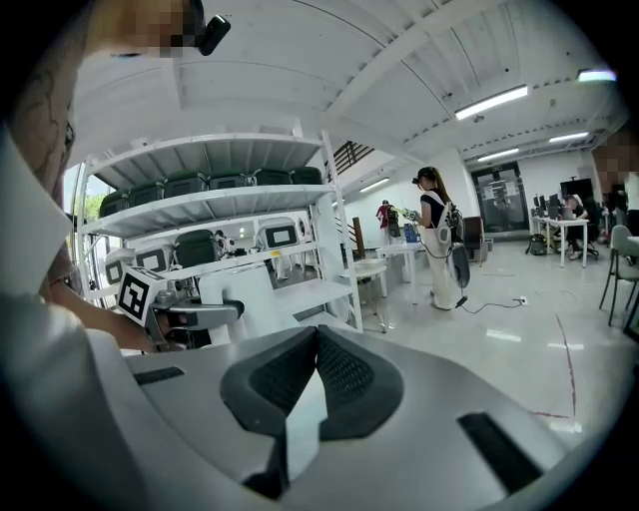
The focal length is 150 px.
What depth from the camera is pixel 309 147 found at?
1.187 meters

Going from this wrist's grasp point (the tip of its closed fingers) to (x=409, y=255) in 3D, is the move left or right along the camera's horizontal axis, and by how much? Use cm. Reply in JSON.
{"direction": "right", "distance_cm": 111.7}

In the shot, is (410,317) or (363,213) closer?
(410,317)

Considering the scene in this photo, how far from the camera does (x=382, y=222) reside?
3.894m

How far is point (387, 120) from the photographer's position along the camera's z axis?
2026 millimetres

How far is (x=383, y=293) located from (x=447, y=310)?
3.115 feet

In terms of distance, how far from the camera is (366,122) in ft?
6.857

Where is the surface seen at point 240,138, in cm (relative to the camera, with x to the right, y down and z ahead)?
(-56.4, -80.1, 83.2)

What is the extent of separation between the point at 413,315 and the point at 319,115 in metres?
2.983

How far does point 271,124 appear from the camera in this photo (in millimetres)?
1582

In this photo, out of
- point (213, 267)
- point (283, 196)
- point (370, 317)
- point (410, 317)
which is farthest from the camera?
point (370, 317)

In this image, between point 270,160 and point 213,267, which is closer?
point 213,267

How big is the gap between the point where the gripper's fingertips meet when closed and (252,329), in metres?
0.215

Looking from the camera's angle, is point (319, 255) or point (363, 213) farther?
point (363, 213)

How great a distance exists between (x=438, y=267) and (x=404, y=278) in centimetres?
125.2

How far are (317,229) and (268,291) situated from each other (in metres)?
1.418

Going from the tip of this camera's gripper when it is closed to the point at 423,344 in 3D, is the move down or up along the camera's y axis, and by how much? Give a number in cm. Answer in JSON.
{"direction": "down", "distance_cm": 77.4}

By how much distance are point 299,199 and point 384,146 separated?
255.2 centimetres

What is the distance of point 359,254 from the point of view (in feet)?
14.065

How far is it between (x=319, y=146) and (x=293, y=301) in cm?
132.1

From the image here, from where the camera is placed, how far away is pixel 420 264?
319.8 centimetres

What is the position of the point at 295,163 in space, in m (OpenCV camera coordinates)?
(-0.269, -0.933, 1.429)

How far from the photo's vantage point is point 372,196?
5207 mm

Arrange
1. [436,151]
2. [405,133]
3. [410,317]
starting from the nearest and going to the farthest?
[410,317], [405,133], [436,151]

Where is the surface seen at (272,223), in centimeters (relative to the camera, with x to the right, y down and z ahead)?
(-37.0, -22.4, 110.3)

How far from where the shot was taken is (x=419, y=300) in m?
1.830

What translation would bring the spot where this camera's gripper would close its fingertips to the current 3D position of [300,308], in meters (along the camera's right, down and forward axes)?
(-0.139, 0.344, 0.913)
